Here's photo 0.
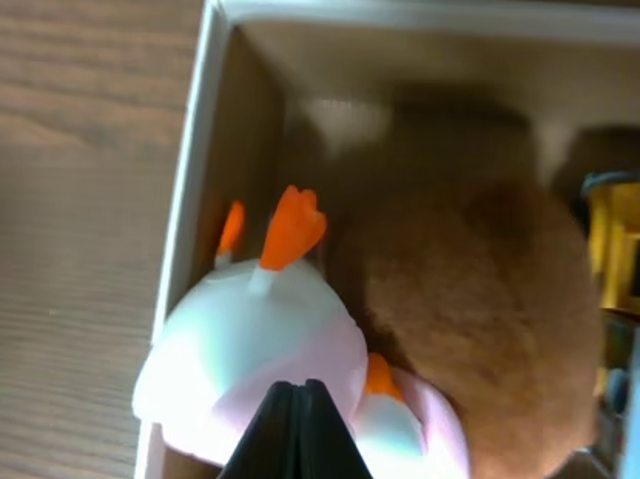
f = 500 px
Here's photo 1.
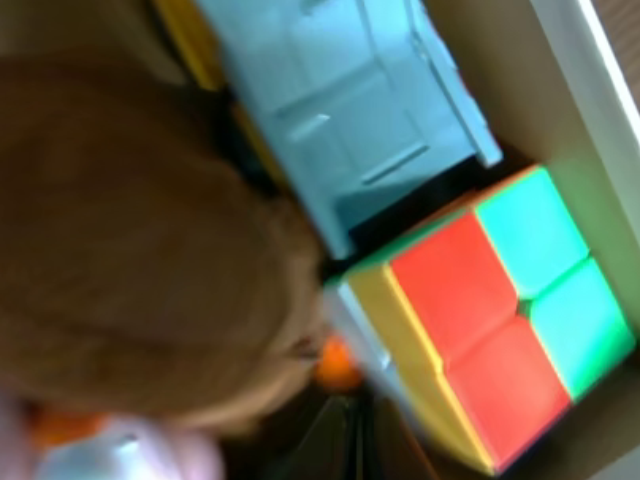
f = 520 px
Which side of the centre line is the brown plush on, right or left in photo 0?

Right.

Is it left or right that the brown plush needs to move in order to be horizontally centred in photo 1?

Right.

